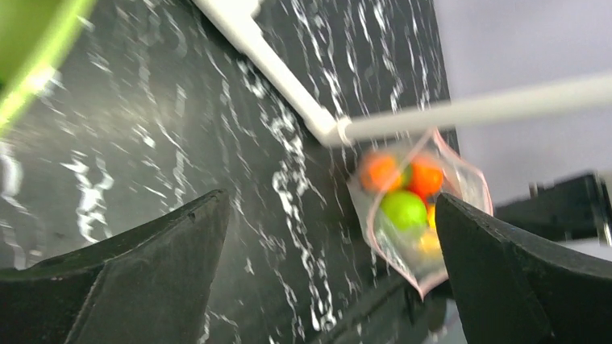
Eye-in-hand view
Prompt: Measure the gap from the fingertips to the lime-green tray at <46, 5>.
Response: 23.2 centimetres

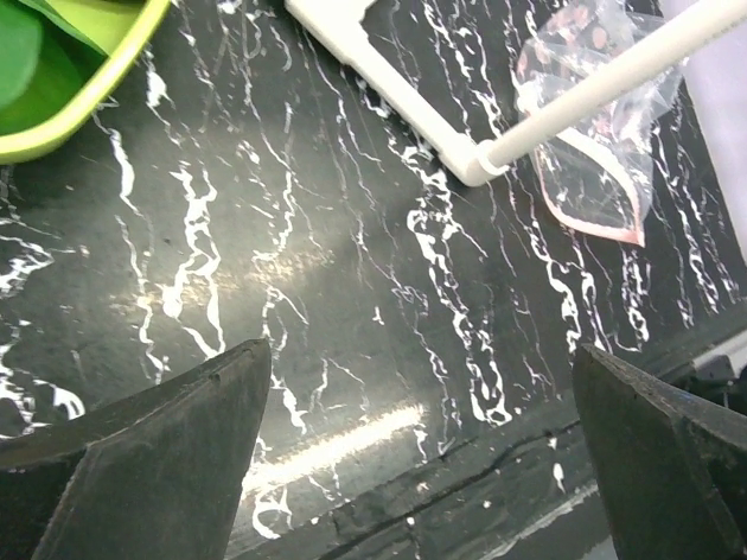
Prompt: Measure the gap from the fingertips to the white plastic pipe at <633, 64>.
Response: 29.5 centimetres

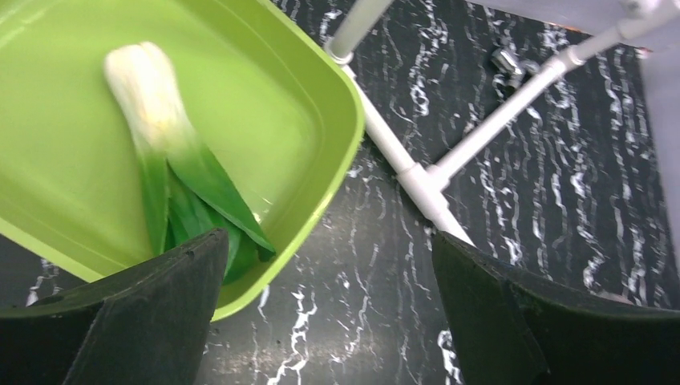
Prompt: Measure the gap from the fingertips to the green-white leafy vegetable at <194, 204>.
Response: 16.6 centimetres

